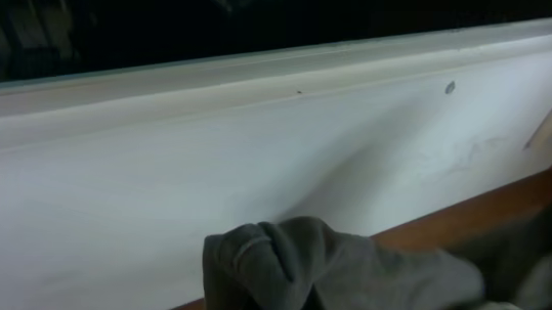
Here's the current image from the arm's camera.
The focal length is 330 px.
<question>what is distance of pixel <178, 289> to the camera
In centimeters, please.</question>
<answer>around 51 cm</answer>
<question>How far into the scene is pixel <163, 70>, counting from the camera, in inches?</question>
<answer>around 12 in</answer>
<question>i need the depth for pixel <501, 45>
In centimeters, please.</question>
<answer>around 46 cm</answer>
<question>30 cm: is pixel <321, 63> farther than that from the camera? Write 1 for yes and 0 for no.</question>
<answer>1</answer>
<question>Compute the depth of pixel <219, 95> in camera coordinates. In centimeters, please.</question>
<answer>around 33 cm</answer>
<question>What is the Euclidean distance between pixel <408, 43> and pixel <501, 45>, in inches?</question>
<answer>around 6 in</answer>
